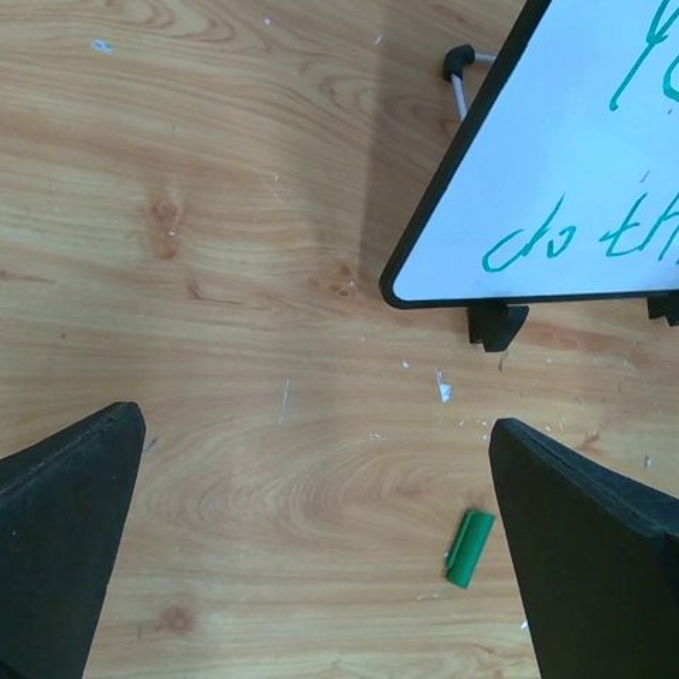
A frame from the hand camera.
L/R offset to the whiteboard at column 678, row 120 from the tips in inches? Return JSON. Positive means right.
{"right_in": 5.8}
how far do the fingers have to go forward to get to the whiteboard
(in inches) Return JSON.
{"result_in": 5.9}
